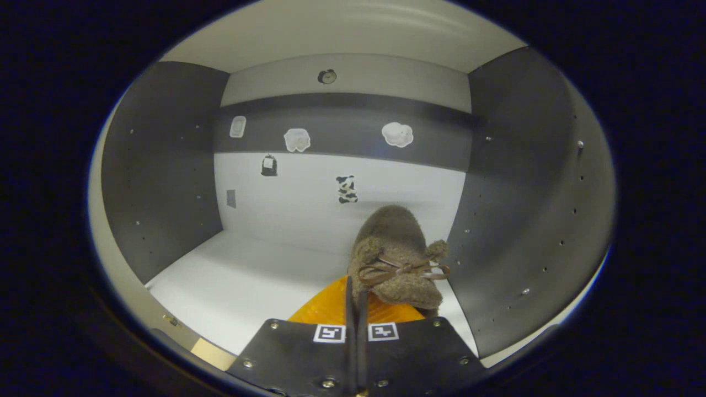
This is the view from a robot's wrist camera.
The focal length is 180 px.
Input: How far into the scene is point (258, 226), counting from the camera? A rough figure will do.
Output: Roughly 13 inches from the viewpoint.
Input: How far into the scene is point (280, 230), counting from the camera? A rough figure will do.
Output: Roughly 13 inches from the viewpoint.
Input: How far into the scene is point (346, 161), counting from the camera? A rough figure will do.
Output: Roughly 11 inches from the viewpoint.
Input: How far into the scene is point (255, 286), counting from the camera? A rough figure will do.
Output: Roughly 9 inches from the viewpoint.
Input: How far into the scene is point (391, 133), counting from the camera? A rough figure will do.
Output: Roughly 10 inches from the viewpoint.
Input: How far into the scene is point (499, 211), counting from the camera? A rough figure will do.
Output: Roughly 7 inches from the viewpoint.
